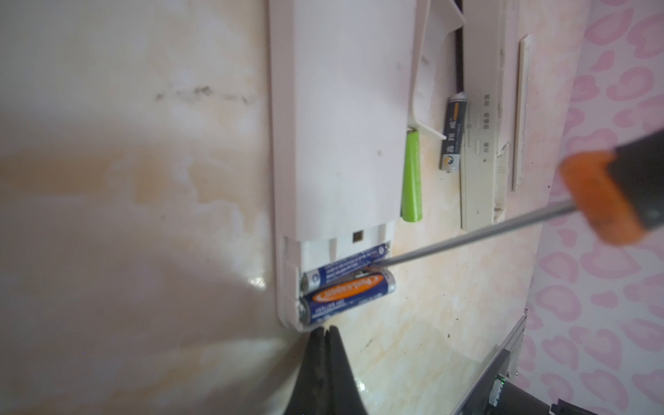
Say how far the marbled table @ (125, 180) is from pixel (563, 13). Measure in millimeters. 516 millimeters.
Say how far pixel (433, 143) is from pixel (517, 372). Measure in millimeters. 733 millimeters.
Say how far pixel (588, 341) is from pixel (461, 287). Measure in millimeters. 553 millimeters.
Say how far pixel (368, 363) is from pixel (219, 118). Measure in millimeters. 135 millimeters.
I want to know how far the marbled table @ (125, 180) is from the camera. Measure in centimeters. 5 centimeters.
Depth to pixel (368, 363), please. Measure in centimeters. 13 centimeters.
